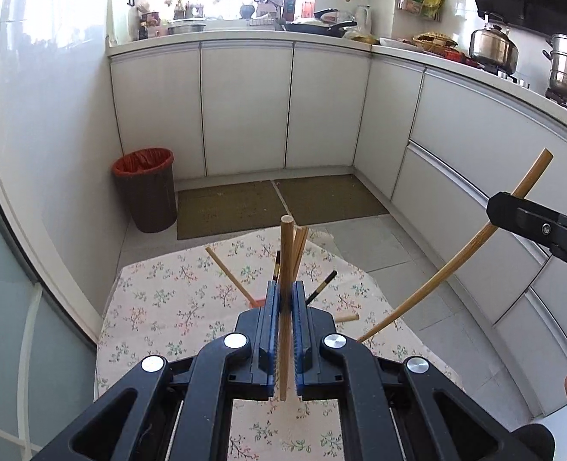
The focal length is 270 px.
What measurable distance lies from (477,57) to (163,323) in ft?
4.498

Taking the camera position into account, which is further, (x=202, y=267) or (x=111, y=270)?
(x=111, y=270)

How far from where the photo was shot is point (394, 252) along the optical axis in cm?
105.1

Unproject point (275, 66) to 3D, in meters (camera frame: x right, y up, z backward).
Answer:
(-0.037, 0.713, -1.003)

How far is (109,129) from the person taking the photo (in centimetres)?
85.8

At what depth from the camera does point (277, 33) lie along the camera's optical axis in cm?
89.4

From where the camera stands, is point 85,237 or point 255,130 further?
point 255,130

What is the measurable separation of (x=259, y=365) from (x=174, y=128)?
1.201 metres

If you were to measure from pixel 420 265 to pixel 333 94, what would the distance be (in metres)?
0.888

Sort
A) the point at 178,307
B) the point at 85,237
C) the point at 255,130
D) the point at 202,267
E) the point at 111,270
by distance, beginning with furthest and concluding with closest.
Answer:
the point at 255,130 → the point at 111,270 → the point at 85,237 → the point at 202,267 → the point at 178,307

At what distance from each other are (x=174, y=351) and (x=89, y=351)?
8.22 inches

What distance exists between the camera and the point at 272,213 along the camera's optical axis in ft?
3.950

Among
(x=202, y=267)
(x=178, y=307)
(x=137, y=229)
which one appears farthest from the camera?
(x=137, y=229)

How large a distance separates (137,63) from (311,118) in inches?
33.74

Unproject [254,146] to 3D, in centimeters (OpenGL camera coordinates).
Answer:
(-13.9, 40.3, -123.8)

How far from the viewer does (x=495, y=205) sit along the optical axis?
0.108 m

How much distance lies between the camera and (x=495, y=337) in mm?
656

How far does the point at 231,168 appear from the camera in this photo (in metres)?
1.282

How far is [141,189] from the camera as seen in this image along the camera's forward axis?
89.8cm

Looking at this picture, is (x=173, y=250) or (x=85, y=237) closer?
(x=85, y=237)

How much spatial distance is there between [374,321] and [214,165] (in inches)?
40.92

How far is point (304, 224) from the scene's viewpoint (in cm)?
115.9

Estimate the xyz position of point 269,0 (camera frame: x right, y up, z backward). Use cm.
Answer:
(-8.6, 126.5, -105.0)
